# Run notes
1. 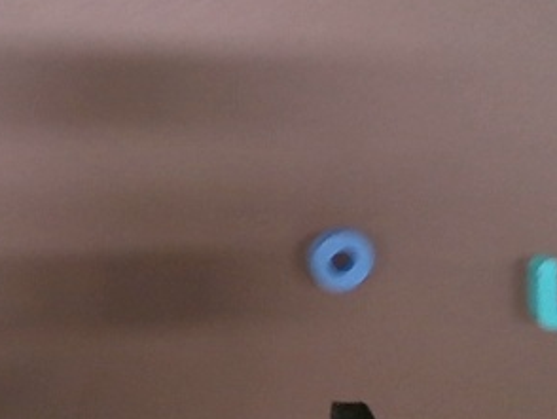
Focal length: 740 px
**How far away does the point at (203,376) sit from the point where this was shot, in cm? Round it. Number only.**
32

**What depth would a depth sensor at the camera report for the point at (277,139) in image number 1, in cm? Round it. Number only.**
30

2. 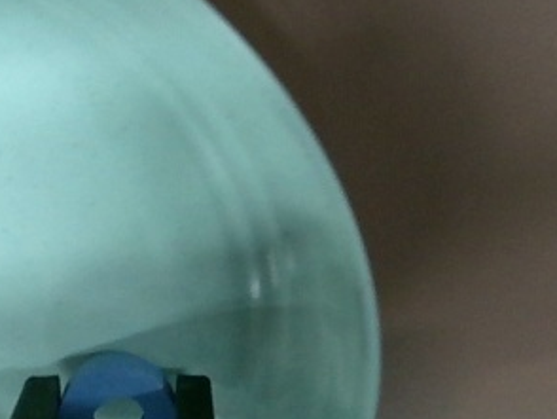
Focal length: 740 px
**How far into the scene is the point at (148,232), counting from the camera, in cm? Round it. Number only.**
14

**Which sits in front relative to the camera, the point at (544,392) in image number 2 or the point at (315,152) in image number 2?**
point at (315,152) in image number 2

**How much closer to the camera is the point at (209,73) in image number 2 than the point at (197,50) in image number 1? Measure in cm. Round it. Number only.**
17

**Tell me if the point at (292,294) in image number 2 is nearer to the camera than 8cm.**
No.

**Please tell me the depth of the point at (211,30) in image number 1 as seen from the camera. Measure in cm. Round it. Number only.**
28

